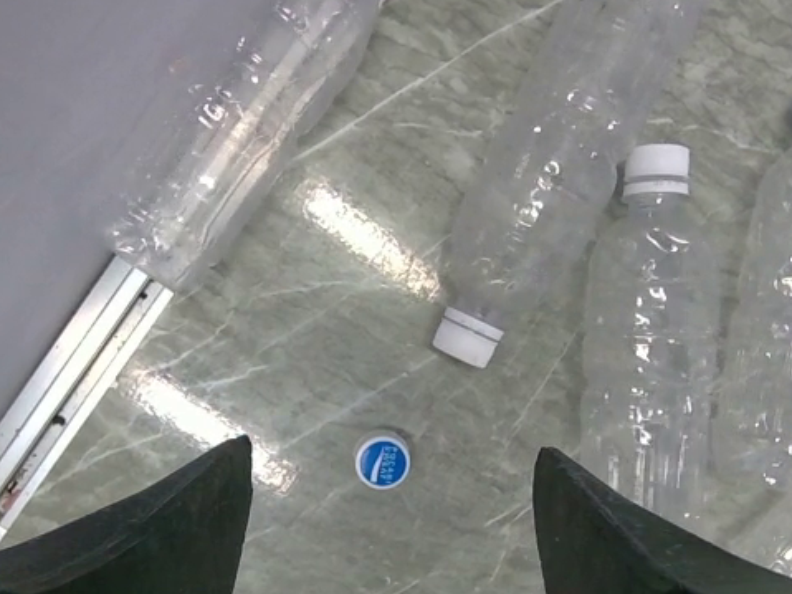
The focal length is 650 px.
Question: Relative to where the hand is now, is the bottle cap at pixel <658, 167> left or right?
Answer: Pretty sure it's right.

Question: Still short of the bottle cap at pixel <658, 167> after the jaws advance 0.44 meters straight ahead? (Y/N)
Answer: N

